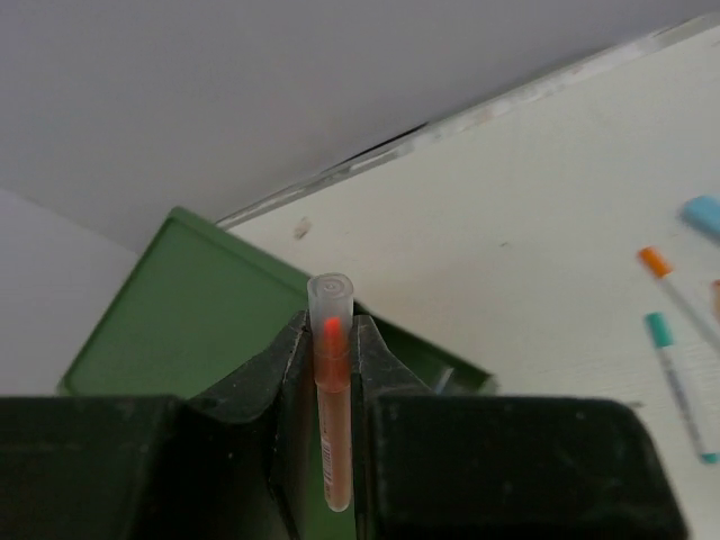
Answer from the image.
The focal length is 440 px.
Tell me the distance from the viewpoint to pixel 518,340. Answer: 435 millimeters
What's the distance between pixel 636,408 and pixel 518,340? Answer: 112 millimeters
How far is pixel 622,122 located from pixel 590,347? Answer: 250 millimeters
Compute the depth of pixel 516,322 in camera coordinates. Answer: 442 millimeters
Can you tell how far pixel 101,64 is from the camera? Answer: 444 millimeters
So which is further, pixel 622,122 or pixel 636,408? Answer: pixel 622,122
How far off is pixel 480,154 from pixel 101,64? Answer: 424 millimeters
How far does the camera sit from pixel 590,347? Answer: 406 millimeters
